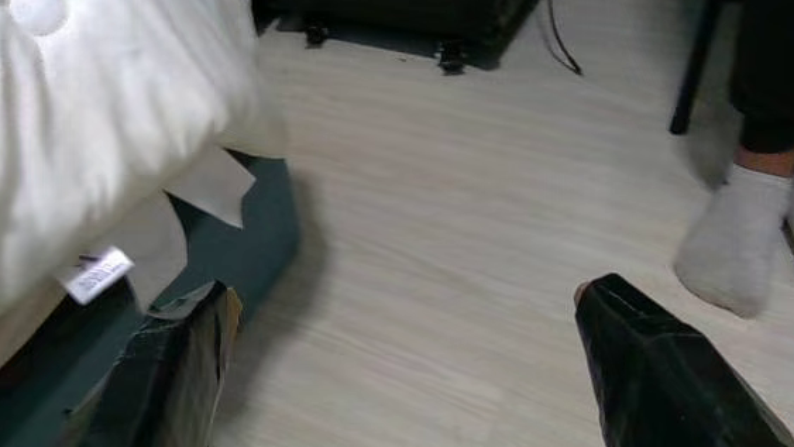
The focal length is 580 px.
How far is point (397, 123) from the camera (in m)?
0.949
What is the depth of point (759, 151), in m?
0.657
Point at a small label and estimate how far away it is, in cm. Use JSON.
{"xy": [93, 274], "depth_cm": 34.6}
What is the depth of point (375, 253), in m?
0.788
